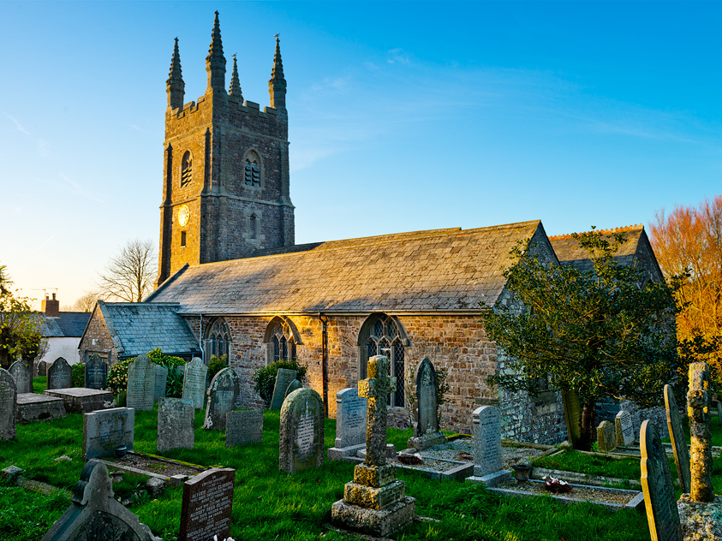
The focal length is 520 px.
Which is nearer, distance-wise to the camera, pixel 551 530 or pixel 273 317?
pixel 551 530

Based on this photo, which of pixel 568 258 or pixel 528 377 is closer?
pixel 528 377

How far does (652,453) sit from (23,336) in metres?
20.4

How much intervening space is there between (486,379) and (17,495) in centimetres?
955

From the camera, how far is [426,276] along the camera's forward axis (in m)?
16.0

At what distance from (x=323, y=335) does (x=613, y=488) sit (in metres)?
10.6

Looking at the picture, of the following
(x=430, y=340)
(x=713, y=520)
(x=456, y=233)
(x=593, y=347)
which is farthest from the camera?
(x=456, y=233)

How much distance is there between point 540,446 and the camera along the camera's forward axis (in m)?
11.4

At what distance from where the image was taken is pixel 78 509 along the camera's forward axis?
4115mm

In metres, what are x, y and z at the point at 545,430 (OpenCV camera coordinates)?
(5.05, 4.39, 14.42)

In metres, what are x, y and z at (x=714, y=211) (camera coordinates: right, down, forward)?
(19.62, -3.25, 29.16)

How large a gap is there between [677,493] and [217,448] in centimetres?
803

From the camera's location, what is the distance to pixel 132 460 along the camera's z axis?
916 cm

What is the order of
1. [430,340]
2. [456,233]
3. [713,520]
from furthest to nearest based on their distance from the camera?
[456,233], [430,340], [713,520]

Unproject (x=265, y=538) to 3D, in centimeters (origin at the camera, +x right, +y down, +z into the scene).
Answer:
(-110, 309, 603)

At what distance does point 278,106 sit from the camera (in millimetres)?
33987

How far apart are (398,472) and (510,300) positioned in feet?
20.8

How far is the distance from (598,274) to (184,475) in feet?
30.3

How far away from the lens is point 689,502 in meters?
6.04

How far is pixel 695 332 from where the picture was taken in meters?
21.3

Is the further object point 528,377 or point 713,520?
point 528,377

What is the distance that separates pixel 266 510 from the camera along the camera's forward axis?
270 inches

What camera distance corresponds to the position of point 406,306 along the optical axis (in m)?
14.9
